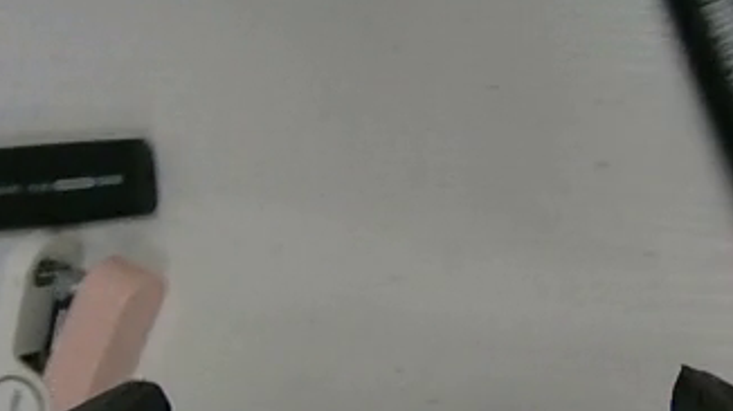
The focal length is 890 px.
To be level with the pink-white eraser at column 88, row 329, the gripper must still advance 7.9 centimetres.
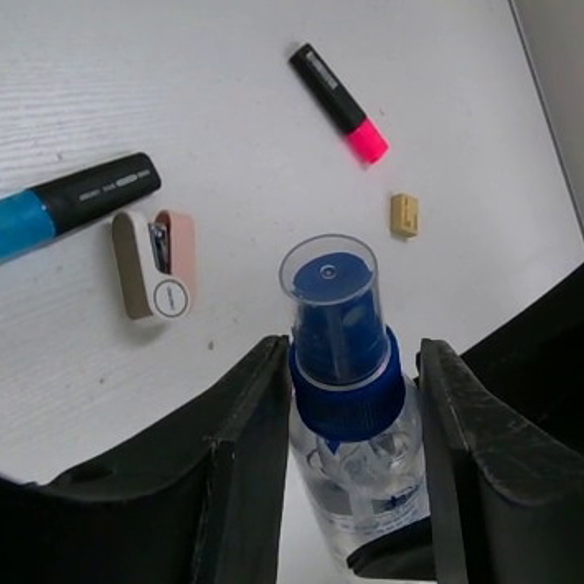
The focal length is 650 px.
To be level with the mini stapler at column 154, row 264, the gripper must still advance 14.4 centimetres.
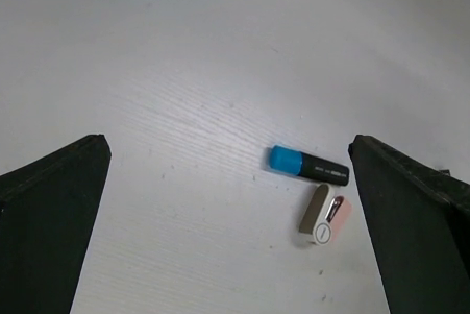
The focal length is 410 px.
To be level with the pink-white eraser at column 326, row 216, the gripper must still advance 9.4 centimetres.
